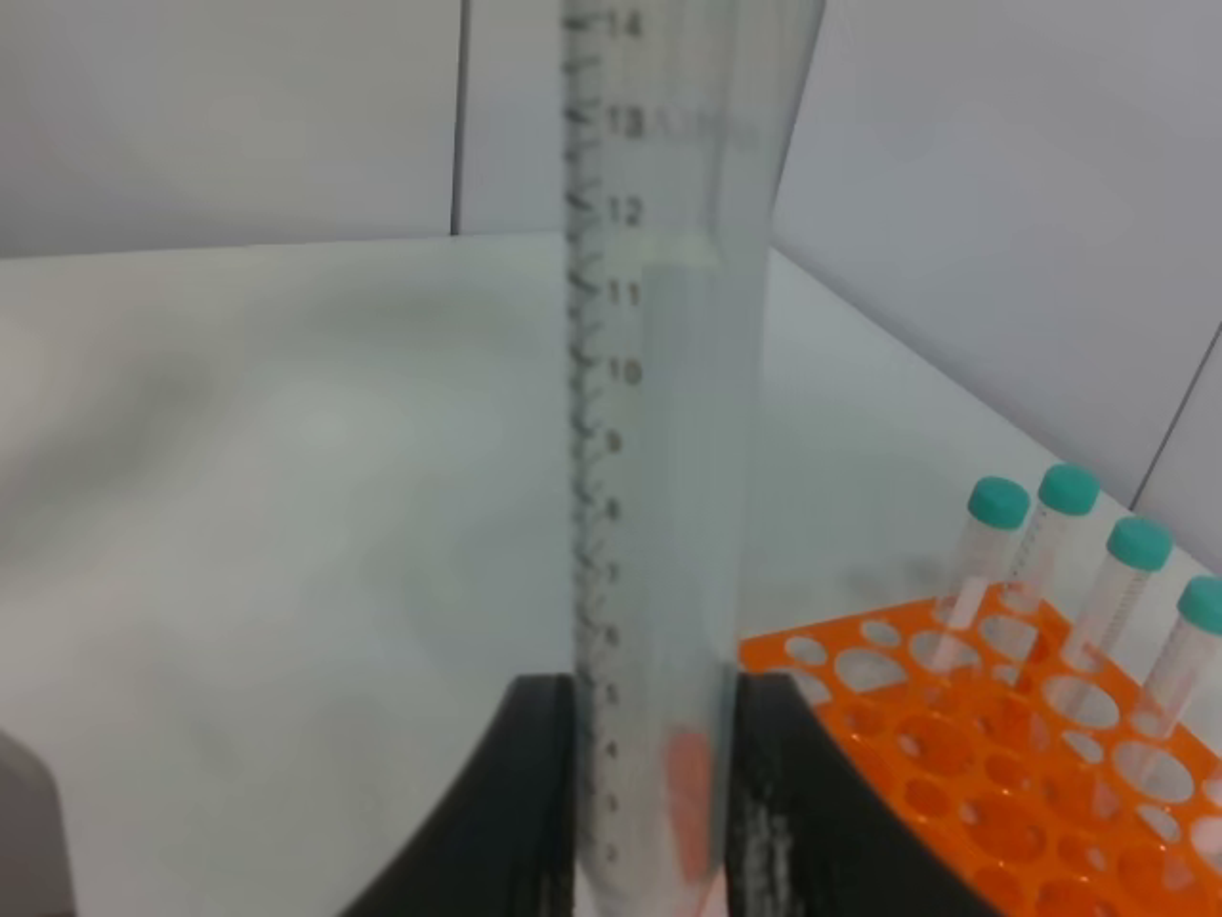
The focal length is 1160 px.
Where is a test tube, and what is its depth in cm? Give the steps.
Pixel: (1138, 545)
Opposite edges: (1077, 669), (1151, 522)
Size in pixels = √((1151 − 1077)² + (669 − 522)²) = 165 px
Real size ≈ 6.3 cm
Depth = focal length × real size ÷ size in pixels = 1160 × 6.3 ÷ 165 = 44.3 cm
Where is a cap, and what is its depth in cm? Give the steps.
Pixel: (999, 501)
Opposite edges: (975, 491), (1024, 516)
Size in pixels = √((1024 − 975)² + (516 − 491)²) = 55 px
Real size ≈ 2.0 cm
Depth = focal length × real size ÷ size in pixels = 1160 × 2.0 ÷ 55 = 42.2 cm
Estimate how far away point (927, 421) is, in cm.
74.6
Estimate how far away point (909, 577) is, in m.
0.599
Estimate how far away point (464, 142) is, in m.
0.828
